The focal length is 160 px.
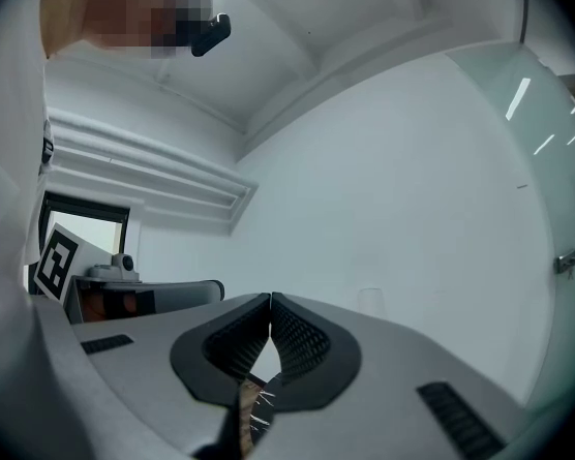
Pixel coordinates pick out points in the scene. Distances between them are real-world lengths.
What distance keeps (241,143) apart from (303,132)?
1223 millimetres

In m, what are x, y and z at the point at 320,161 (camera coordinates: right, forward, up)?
(0.247, 1.092, 0.504)

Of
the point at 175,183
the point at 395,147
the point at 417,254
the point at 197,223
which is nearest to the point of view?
the point at 417,254

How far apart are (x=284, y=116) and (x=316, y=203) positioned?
4.264 feet

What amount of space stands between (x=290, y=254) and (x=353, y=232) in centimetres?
48.8

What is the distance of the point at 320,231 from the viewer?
104.9cm

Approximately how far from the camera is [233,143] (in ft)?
6.239

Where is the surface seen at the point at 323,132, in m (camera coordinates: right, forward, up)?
(0.291, 1.089, 0.757)

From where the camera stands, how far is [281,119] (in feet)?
5.337

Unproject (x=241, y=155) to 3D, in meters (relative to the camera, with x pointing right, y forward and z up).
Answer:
(-0.635, 1.981, 1.039)

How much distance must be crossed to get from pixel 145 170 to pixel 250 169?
104.0 cm

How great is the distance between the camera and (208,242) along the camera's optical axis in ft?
4.974

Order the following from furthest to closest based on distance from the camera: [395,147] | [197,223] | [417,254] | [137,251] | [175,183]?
1. [197,223]
2. [175,183]
3. [137,251]
4. [395,147]
5. [417,254]

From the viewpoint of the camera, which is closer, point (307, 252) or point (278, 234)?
point (307, 252)

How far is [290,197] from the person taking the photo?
1231 mm

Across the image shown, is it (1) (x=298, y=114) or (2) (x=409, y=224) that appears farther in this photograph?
(1) (x=298, y=114)

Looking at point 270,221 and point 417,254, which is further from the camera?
point 270,221

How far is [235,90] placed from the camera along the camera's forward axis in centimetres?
149.1

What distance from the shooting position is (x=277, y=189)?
1324 mm

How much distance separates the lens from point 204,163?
3.429 ft

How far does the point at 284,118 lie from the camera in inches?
62.97

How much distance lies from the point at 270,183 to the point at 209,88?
1.554 meters

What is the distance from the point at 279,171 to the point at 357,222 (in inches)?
31.86
